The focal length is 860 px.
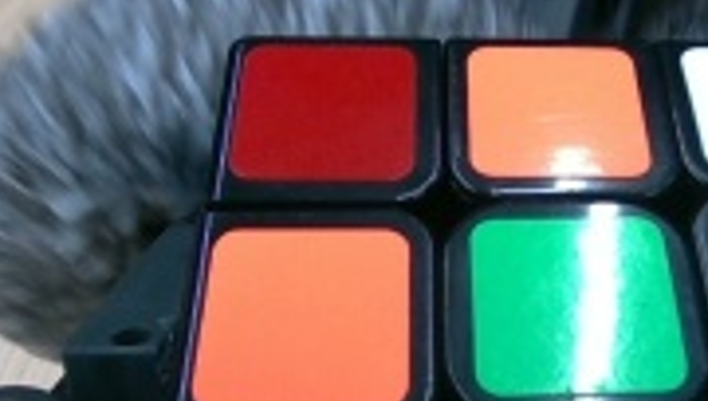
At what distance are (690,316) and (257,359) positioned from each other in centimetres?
3.8

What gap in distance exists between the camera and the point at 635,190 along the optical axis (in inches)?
3.22

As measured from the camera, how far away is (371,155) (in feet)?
0.29

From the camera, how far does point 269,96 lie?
93 mm

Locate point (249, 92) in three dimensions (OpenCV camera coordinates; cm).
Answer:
(-1.1, -1.1, 9.3)

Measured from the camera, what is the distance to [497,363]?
7.1cm

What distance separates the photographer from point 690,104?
8.8 centimetres

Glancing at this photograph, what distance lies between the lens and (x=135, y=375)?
0.254ft

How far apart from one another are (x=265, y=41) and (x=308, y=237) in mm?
27

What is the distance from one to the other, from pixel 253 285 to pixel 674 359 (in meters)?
0.04

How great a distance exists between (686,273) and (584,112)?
0.02 m

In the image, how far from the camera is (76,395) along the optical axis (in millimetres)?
79

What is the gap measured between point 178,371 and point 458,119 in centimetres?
3.8

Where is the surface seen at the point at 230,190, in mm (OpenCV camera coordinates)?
(-12, -1, 86)

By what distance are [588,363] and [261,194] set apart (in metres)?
0.04

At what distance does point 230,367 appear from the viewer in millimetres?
73

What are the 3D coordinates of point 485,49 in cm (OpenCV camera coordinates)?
(1.5, -1.7, 9.5)

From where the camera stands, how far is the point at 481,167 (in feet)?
0.28
